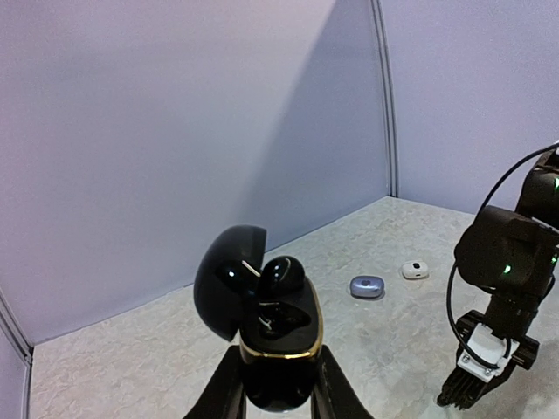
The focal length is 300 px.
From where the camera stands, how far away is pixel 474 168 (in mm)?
759

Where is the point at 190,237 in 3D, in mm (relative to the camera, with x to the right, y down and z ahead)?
(-188, 70, 627)

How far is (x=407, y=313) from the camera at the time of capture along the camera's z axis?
439 mm

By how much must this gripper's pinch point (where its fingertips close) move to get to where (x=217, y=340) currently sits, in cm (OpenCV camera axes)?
(-9.8, 17.0, 35.9)

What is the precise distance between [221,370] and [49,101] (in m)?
0.573

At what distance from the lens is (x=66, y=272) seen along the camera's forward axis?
47.8 cm

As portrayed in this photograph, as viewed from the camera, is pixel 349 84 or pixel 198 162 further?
pixel 349 84

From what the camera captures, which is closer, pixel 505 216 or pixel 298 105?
pixel 505 216

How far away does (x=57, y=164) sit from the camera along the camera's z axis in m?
0.441

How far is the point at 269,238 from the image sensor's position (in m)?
0.753

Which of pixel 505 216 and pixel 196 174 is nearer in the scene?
pixel 505 216

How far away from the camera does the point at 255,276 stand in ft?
0.272

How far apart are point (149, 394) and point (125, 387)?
4.8cm

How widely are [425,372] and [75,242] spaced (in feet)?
2.069

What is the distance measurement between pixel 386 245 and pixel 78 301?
0.700 metres

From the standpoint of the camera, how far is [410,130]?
0.921 meters

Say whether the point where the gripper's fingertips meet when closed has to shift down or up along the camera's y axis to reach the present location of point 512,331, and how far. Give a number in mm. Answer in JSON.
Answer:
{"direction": "down", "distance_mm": 73}

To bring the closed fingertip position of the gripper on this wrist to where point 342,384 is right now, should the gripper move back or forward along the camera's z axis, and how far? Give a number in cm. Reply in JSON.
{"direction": "back", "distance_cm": 2.4}

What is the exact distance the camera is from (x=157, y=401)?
32.9 cm

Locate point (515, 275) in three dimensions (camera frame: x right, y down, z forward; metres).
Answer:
(0.203, 0.059, 0.192)

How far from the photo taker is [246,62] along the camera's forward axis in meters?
0.626

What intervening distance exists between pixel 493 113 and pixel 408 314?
631 mm

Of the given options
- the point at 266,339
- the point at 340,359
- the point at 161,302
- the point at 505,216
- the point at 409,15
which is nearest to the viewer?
the point at 266,339

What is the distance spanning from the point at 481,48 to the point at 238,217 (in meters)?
0.816

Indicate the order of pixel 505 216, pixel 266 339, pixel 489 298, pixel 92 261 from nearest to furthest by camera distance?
pixel 266 339 → pixel 505 216 → pixel 489 298 → pixel 92 261

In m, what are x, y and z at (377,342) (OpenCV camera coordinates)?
(0.151, 0.205, 0.396)

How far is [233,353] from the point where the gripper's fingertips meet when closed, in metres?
0.018
